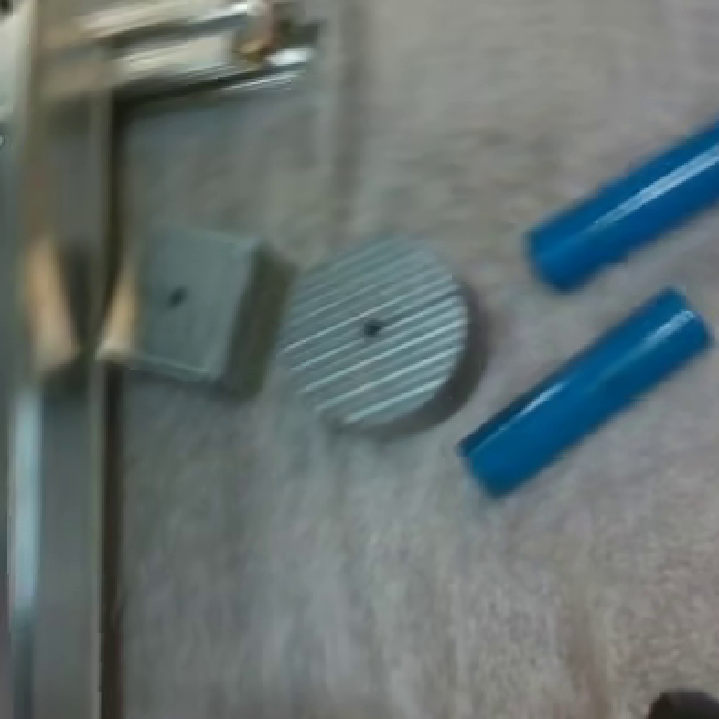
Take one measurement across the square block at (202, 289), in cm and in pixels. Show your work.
Physical span ≈ 4.1 cm
Opposite edges: (176, 380), (220, 230)
Span in the image = sqrt((220 - 176)^2 + (380 - 230)^2) = 156 px
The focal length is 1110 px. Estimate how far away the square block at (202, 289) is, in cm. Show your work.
Distance = focal length * physical span / span in the image = 1110 * 4.1 / 156 = 29.2 cm
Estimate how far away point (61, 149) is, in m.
0.295
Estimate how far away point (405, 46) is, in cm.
30.5
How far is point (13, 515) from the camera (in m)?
0.274
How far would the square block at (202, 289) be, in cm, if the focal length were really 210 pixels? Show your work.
Distance = focal length * physical span / span in the image = 210 * 4.1 / 156 = 5.5 cm
